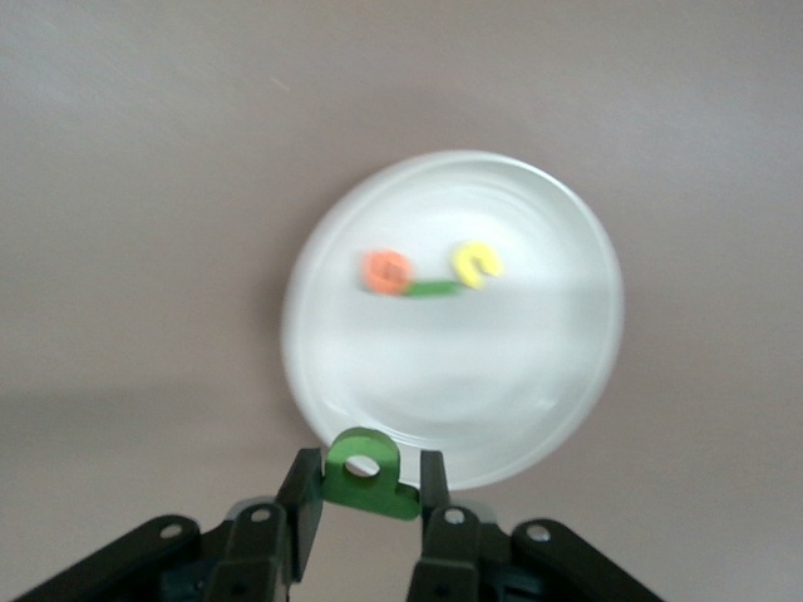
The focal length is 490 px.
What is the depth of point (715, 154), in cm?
31.9
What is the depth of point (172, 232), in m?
0.254
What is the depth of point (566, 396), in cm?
31.9
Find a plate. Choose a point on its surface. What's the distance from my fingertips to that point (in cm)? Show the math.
Where the fingertips would meet: at (372, 479), depth ≈ 16.4 cm
Plate: at (453, 316), depth ≈ 29.8 cm
Ahead = object depth − fingertip depth = 29.8 − 16.4 = 13.4 cm
Right of the fingertips ≈ 4.1 cm
Down from the fingertips ≈ -5.1 cm
Distance = √(ahead² + right² + down²) = √(13.4² + 4.1² + (-5.1)²) = 14.9 cm
